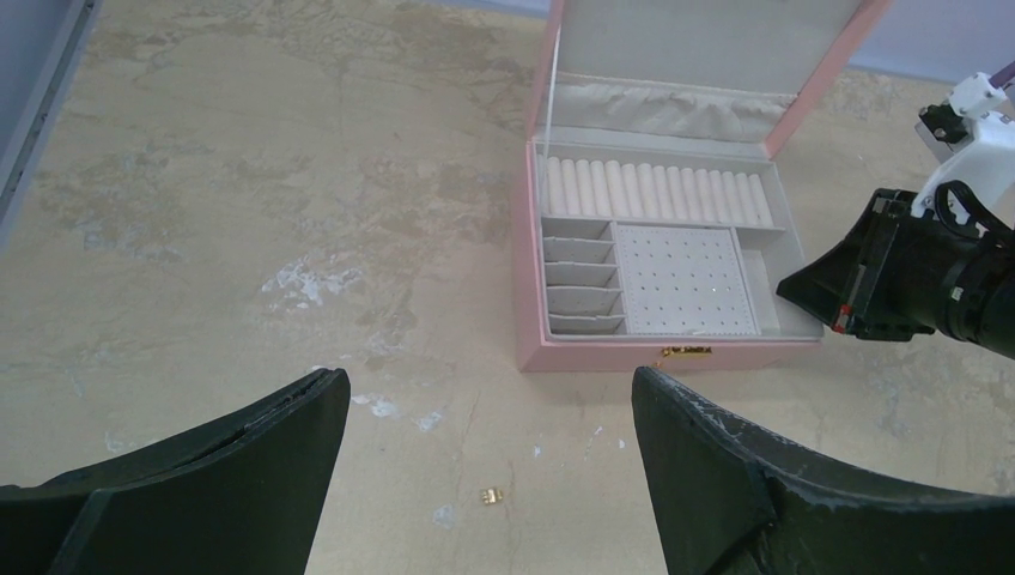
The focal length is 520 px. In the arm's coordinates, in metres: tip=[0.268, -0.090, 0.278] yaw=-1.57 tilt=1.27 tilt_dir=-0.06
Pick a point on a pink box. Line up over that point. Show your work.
Pink box: at (681, 83)
Going straight down, the gripper lands at: (438, 472)
Error right in the picture ≈ 0.165 m
Error up in the picture ≈ 0.280 m
Picture right, in the arm's axes = (cos(yaw), sin(yaw)) = (cos(-1.57), sin(-1.57)) = (0.001, -1.000)
Picture up, in the arm's axes = (-sin(yaw), cos(yaw)) = (1.000, 0.001)
Move = error right × picture right + error up × picture up = 0.165 × (0.001, -1.000) + 0.280 × (1.000, 0.001) = (0.280, -0.165) m
New position = tip + move = (0.268, -0.090) + (0.280, -0.165) = (0.548, -0.255) m
Length of the move = √(0.280² + (-0.165)²) = 0.325 m
Lined up before moving (within 0.02 m)? 0.325 ≥ 0.02, so no
